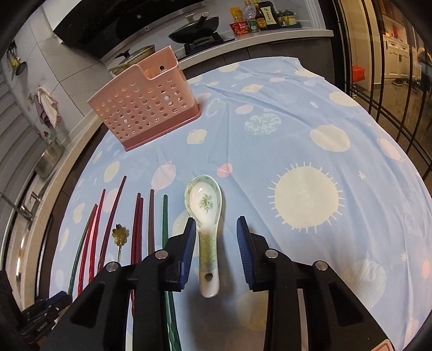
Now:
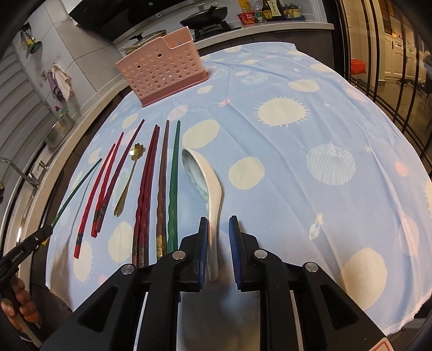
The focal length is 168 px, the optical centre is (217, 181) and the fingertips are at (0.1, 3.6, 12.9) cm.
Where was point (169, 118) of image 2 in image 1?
[154, 186]
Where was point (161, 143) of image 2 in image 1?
[147, 231]
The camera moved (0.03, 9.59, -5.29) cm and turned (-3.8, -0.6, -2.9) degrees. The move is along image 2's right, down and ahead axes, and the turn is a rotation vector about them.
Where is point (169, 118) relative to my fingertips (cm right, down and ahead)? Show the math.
Match in image 1: (154, 186)
Lens distortion: too large to triangulate
Estimated depth ≈ 26.7 cm
Right of the camera ≈ -8.2 cm
Down from the camera ≈ -10.8 cm
Offset = (right, down, depth) - fingertips = (-8.2, -10.8, 26.7) - (0.1, 3.6, 12.9) = (-8.3, -14.4, 13.8) cm
Between the fingers? no
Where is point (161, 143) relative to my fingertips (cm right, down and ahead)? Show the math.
Match in image 1: (147, 231)
Lens distortion: too large to triangulate
Estimated depth ≈ 22.9 cm
Right of the camera ≈ -8.0 cm
Down from the camera ≈ -5.5 cm
Offset = (right, down, depth) - fingertips = (-8.0, -5.5, 22.9) - (0.1, 3.6, 12.9) = (-8.1, -9.1, 10.0) cm
Between the fingers? no
